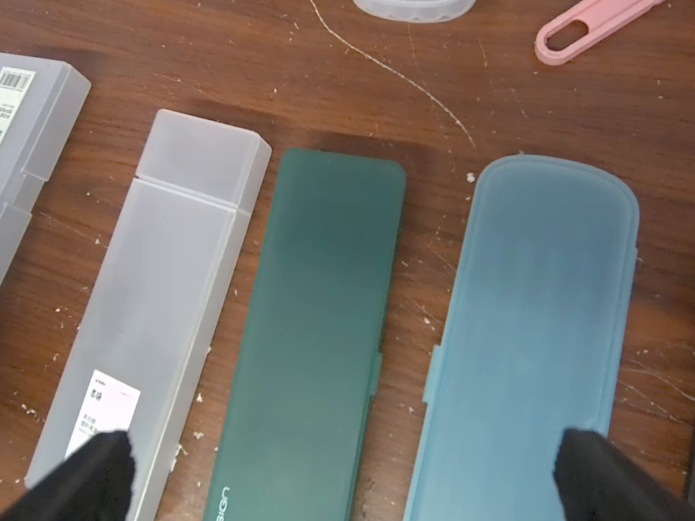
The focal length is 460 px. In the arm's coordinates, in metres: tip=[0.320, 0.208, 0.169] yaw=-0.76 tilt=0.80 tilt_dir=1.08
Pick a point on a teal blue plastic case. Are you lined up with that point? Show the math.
Teal blue plastic case: pixel (526, 357)
Spot straight below the gripper: (402, 394)
Gap right in the picture ≈ 0.059 m
Gap up in the picture ≈ 0.019 m
Picture right, in the arm's axes = (cos(yaw), sin(yaw)) = (cos(-0.76), sin(-0.76)) = (0.725, -0.689)
Picture up, in the arm's axes = (-sin(yaw), cos(yaw)) = (0.689, 0.725)
Move = gap right × picture right + gap up × picture up = 0.059 × (0.725, -0.689) + 0.019 × (0.689, 0.725) = (0.056, -0.027) m
Goal = tip + move = (0.320, 0.208) + (0.056, -0.027) = (0.376, 0.181) m
Length of the move = √(0.056² + (-0.027)²) = 0.062 m
Lined up (within 0.02 m)? 0.062 ≥ 0.02, so no
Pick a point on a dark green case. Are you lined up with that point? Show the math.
Dark green case: pixel (307, 368)
Spot straight below the gripper: (402, 394)
Gap right in the picture ≈ -0.044 m
Gap up in the picture ≈ 0.012 m
Picture right, in the arm's axes = (cos(yaw), sin(yaw)) = (cos(-0.76), sin(-0.76)) = (0.725, -0.689)
Picture up, in the arm's axes = (-sin(yaw), cos(yaw)) = (0.689, 0.725)
Move = gap right × picture right + gap up × picture up = -0.044 × (0.725, -0.689) + 0.012 × (0.689, 0.725) = (-0.024, 0.039) m
Goal = tip + move = (0.320, 0.208) + (-0.024, 0.039) = (0.296, 0.247) m
Length of the move = √((-0.024)² + 0.039²) = 0.046 m
Lined up (within 0.02 m)? 0.046 ≥ 0.02, so no
